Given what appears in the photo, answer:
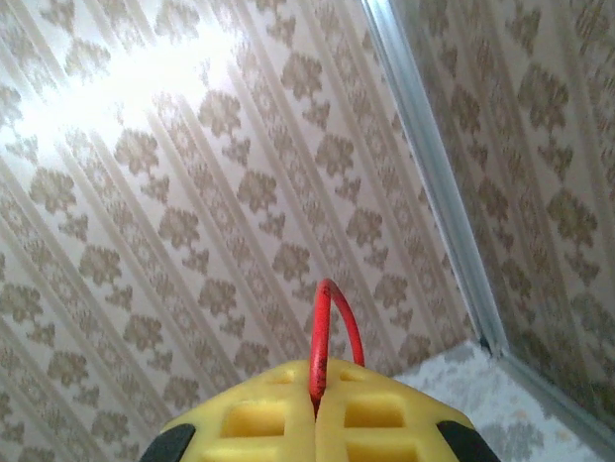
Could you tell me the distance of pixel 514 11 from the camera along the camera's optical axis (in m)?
0.364

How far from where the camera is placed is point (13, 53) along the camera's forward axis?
540mm

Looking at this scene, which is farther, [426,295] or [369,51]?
[426,295]

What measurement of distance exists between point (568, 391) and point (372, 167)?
18.21 inches

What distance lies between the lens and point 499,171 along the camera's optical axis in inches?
19.82

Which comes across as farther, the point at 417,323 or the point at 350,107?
the point at 417,323

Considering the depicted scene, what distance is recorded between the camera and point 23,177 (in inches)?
22.76

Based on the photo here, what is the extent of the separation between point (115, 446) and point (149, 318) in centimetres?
26.0

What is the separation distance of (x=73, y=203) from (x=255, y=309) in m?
0.336

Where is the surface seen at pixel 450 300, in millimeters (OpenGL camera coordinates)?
(272, -133, -734)

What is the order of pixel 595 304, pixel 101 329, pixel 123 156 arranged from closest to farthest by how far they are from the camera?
pixel 595 304, pixel 123 156, pixel 101 329

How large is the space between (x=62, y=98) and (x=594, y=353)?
2.640 ft

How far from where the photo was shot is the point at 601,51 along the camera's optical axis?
30.2 centimetres

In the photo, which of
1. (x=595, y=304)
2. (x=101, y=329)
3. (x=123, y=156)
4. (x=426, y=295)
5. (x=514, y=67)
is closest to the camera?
(x=514, y=67)

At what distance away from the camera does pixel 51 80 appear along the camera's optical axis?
21.86 inches

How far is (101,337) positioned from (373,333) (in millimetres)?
480

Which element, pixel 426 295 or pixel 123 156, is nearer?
pixel 123 156

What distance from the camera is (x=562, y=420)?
52.2 centimetres

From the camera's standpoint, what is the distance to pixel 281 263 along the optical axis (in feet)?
2.194

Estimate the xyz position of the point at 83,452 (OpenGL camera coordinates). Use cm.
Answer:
(-40.4, -40.0, -69.1)

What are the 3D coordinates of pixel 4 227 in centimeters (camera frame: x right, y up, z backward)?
(-46.5, 0.5, -59.0)

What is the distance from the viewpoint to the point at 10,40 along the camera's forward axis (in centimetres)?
53.7

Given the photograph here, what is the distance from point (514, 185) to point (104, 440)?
79.4cm
